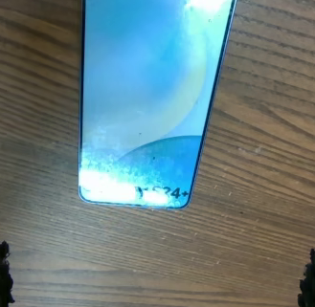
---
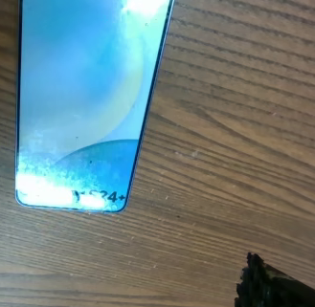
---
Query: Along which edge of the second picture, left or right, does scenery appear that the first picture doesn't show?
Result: right
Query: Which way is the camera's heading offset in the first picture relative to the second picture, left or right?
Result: left
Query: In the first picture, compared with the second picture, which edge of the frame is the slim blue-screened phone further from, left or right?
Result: left
